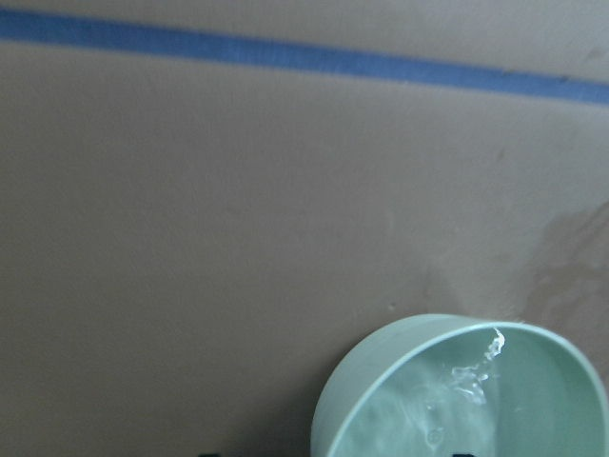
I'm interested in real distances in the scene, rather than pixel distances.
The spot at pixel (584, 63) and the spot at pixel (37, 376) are 0.251 metres apart.
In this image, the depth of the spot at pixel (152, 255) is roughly 0.157 metres.
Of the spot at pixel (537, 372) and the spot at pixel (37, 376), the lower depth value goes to the spot at pixel (37, 376).
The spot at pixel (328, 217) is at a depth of 0.172 metres.
